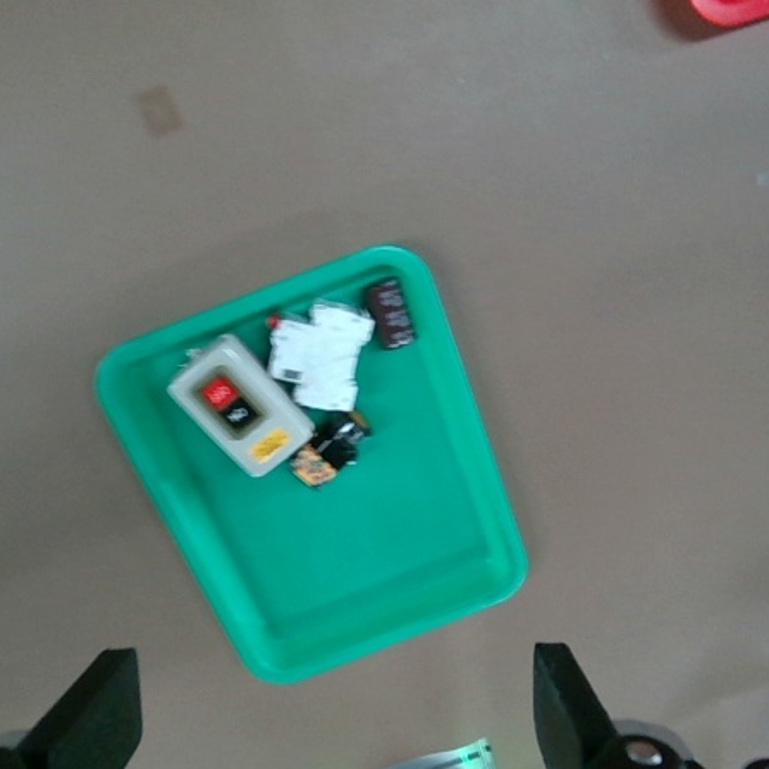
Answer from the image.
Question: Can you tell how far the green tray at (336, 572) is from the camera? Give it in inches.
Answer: 23.4 in.

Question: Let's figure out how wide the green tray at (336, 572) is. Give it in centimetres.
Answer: 26.3 cm.

